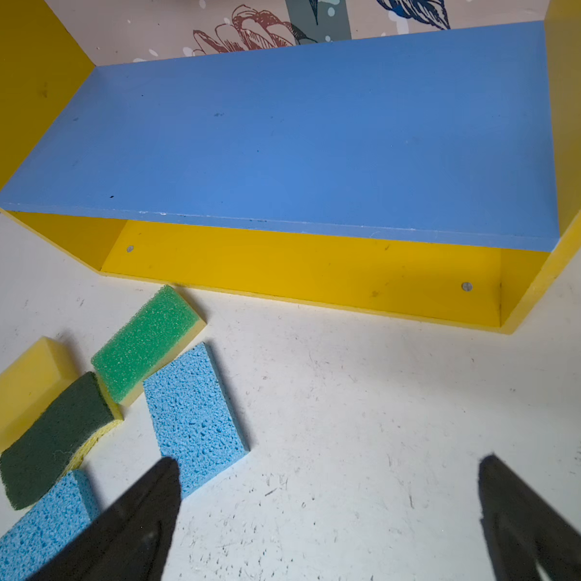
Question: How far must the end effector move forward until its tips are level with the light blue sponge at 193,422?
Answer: Still 0.166 m.

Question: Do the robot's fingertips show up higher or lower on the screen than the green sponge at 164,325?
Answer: In the image, the robot's fingertips appear lower than the green sponge at 164,325.

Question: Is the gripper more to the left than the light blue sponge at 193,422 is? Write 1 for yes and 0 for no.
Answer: 0

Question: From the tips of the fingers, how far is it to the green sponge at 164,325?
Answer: 0.328 m.

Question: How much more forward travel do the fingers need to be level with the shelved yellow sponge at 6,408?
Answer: The shelved yellow sponge at 6,408 is 0.201 m ahead.

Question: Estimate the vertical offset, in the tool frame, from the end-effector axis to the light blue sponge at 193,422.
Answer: You'd move 0.166 m down.

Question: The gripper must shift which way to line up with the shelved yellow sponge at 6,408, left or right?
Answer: Pretty sure it's left.

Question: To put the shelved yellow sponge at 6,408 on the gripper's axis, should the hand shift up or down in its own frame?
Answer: The gripper should go down.

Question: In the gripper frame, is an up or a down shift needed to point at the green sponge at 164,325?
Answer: Go down.

